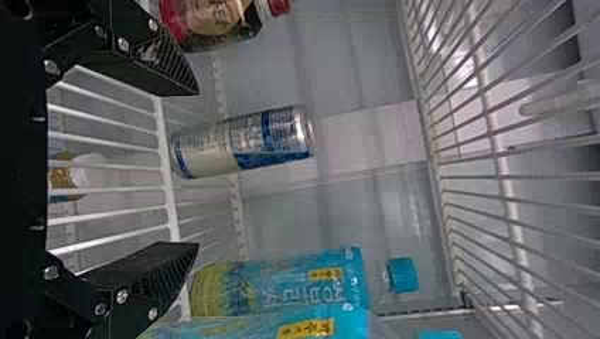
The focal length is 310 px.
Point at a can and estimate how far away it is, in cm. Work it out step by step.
Position in the image: (261, 139)
Opposite edges: (236, 117), (246, 169)
Span in pixels = sqrt((246 - 236)**2 + (169 - 117)**2) = 53 px
Physical span ~ 4.9 cm
Distance = focal length * physical span / span in pixels = 310 * 4.9 / 53 = 28.7 cm
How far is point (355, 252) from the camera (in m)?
0.277
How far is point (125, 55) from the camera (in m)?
0.120
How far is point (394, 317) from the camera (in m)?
0.385
